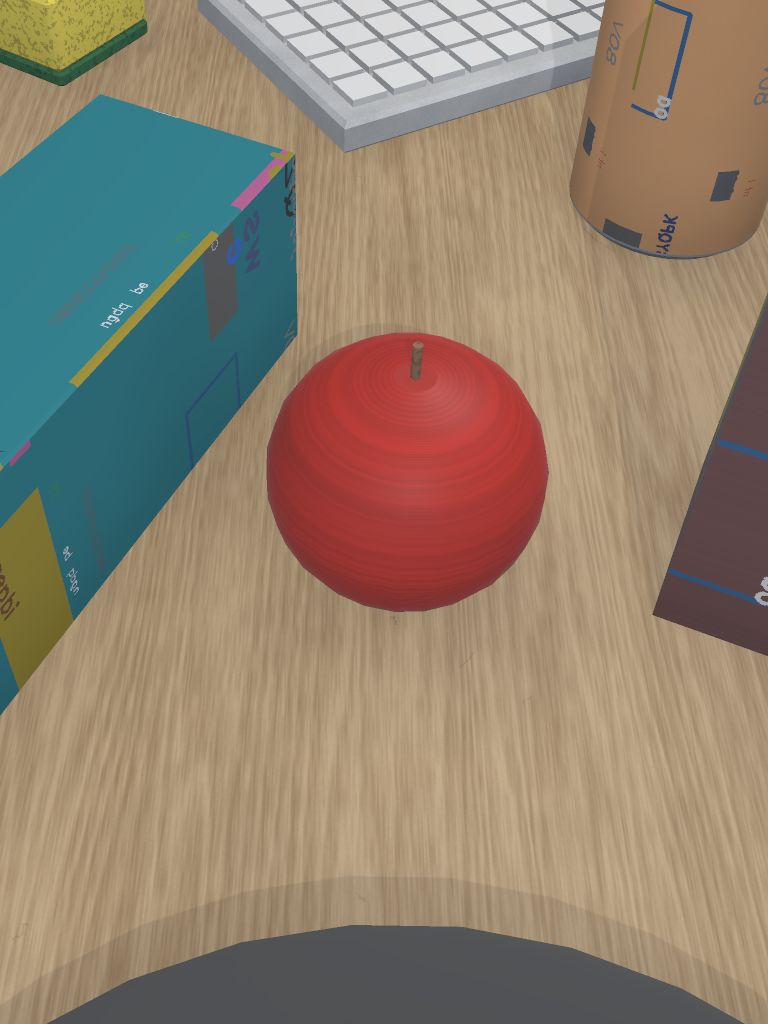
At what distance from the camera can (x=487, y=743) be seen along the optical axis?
29.6 centimetres

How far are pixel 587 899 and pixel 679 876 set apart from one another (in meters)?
0.023

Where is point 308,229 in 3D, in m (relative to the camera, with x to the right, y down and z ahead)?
(-0.028, -0.105, 0.432)

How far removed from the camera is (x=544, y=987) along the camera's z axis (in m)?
0.242

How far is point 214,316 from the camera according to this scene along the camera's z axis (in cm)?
32.8

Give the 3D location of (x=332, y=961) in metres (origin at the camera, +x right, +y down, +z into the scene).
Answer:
(-0.011, 0.094, 0.243)

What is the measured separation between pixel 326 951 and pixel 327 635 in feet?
0.303

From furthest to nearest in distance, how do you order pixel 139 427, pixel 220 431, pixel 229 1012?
pixel 220 431 → pixel 139 427 → pixel 229 1012

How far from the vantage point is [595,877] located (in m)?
0.274

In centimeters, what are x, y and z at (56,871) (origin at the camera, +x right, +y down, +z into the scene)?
(-7.6, 8.3, 26.9)

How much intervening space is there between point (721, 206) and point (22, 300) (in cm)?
24.7

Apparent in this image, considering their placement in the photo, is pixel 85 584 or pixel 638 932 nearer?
pixel 638 932

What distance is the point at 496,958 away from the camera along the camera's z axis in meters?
0.245

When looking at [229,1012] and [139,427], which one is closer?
[229,1012]

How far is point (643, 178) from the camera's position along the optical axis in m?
0.406

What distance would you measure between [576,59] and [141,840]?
1.240 feet

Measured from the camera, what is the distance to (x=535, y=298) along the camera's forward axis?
412 millimetres

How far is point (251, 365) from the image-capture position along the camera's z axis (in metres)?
0.365

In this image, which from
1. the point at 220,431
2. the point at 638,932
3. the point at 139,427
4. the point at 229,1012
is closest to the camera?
the point at 229,1012

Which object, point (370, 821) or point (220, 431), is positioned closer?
point (370, 821)

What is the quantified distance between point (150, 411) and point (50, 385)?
4.3 cm

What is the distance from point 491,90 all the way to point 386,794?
31.7 centimetres

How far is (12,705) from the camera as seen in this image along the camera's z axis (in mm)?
296
